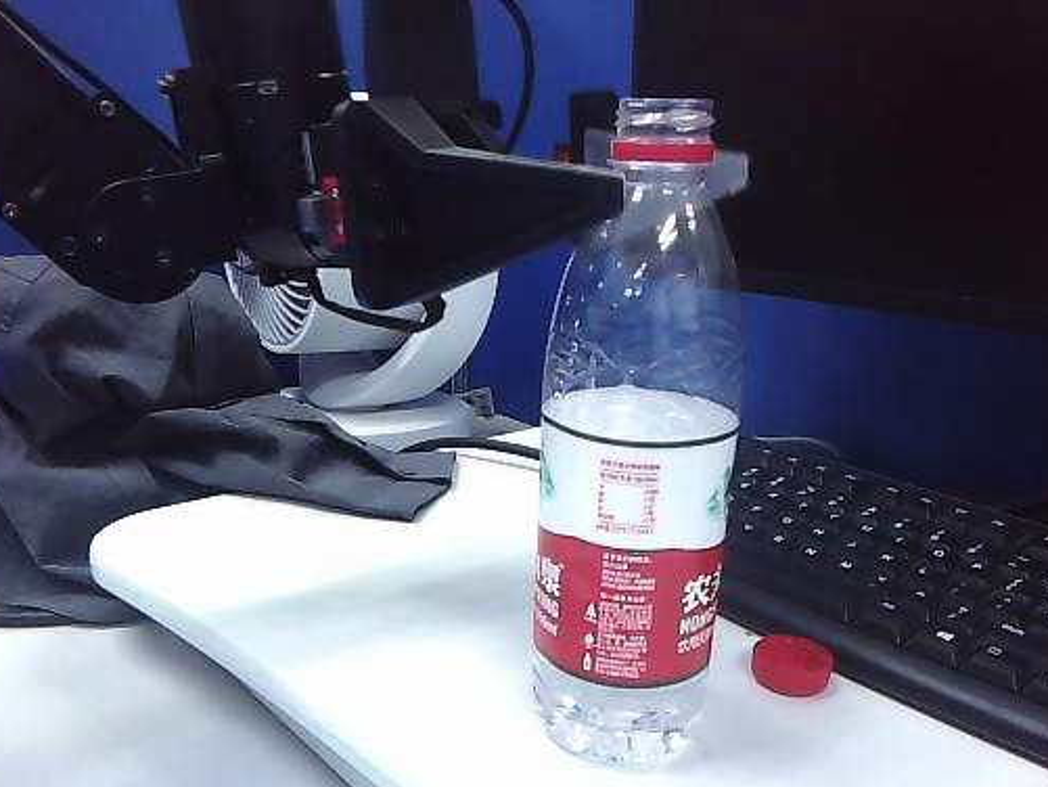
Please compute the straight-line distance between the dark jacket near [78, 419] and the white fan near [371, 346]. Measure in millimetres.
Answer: 251 millimetres
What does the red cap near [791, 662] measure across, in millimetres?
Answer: 33 millimetres
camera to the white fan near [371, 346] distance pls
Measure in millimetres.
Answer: 762 millimetres
